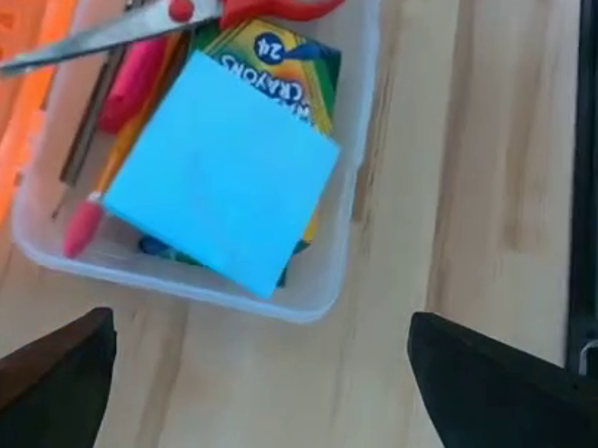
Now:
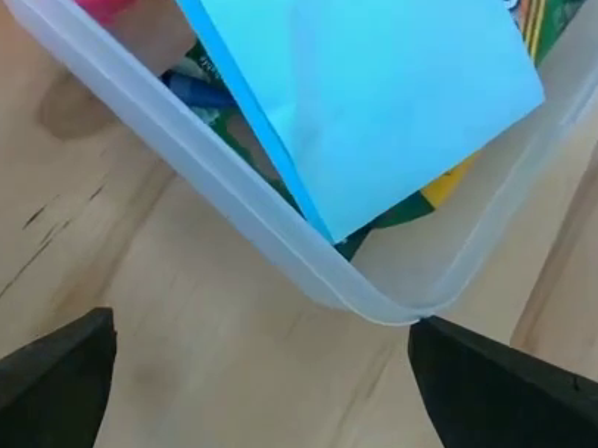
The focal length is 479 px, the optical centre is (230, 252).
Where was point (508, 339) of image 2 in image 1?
[426, 273]
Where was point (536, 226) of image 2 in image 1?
[421, 193]
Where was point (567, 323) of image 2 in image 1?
[463, 246]
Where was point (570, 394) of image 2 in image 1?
on the gripper
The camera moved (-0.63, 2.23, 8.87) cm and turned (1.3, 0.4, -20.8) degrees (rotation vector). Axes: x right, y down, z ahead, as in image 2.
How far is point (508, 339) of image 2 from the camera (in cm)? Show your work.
Same point in image 1: (426, 273)
Lens distortion: small
With the camera's turn undone = (426, 273) rotated by (-1.3, -0.4, 20.8) degrees = (401, 351)
Shift in x = 401 - 508 = -107 px
Pixels from centre = 401 - 230 = 171 px
Depth = (focal length × move right - pixels from centre × move ahead) / shift = (479 × (-0.63) - 171 × 8.87) / (-107) = (-301.77 - 1516.77) / (-107) = -1818.54 / (-107) = 17.0 cm
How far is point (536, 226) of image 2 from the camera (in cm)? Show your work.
Same point in image 1: (421, 193)
Lens distortion: small
With the camera's turn undone = (421, 193) rotated by (-1.3, -0.4, 20.8) degrees = (424, 275)
Shift in x = 424 - 536 = -112 px
Pixels from centre = 424 - 230 = 194 px
Depth = (focal length × move right - pixels from centre × move ahead) / shift = (479 × (-0.63) - 194 × 8.87) / (-112) = (-301.77 - 1720.78) / (-112) = -2022.55 / (-112) = 18.1 cm
